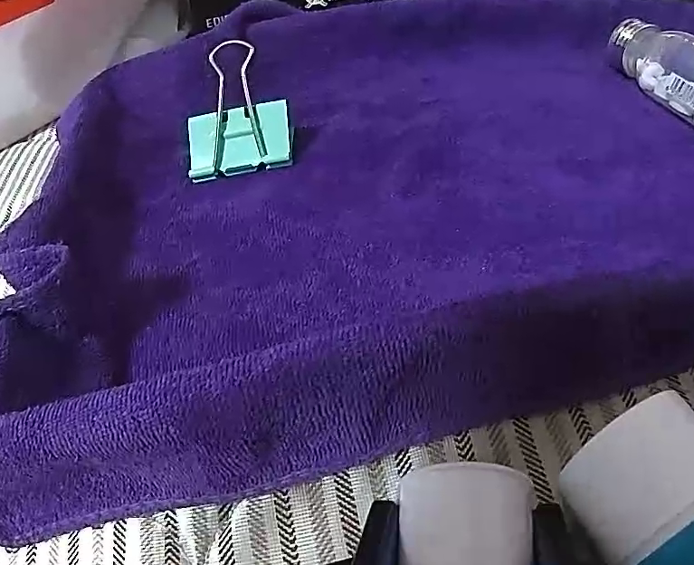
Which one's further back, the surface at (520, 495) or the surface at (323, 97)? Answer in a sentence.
The surface at (323, 97) is further.
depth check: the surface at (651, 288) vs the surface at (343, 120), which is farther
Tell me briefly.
The surface at (343, 120), by depth.
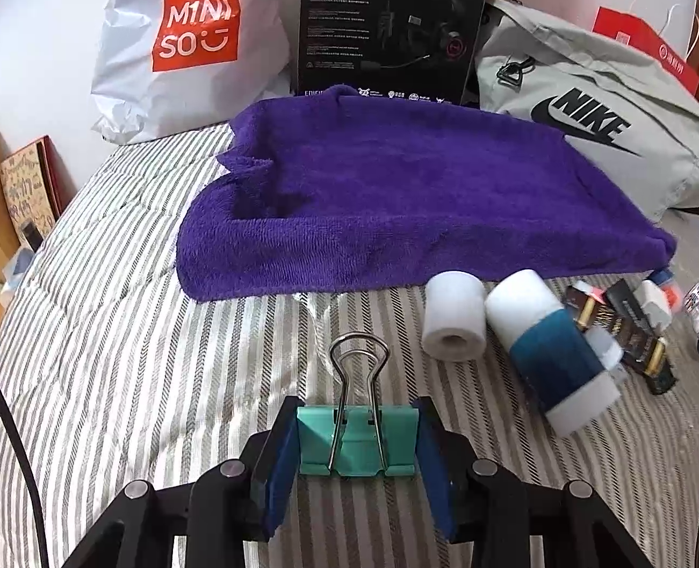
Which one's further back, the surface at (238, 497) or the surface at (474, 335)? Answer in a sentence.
The surface at (474, 335) is further.
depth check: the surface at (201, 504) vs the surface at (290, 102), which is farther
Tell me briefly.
The surface at (290, 102), by depth.
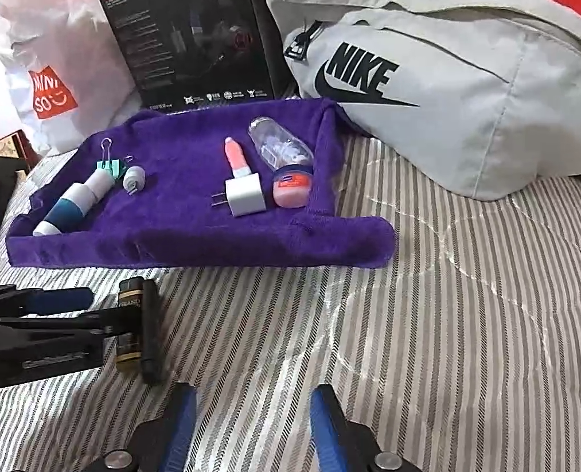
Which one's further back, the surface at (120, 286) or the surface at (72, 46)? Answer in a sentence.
The surface at (72, 46) is further.
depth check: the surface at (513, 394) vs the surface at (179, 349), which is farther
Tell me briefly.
The surface at (179, 349), by depth.
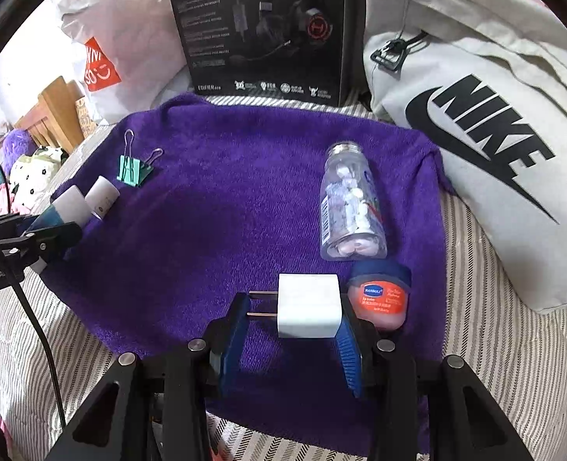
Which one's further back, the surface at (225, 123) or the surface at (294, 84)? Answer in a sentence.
The surface at (294, 84) is further.
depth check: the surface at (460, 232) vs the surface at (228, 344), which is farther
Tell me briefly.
The surface at (460, 232), by depth.
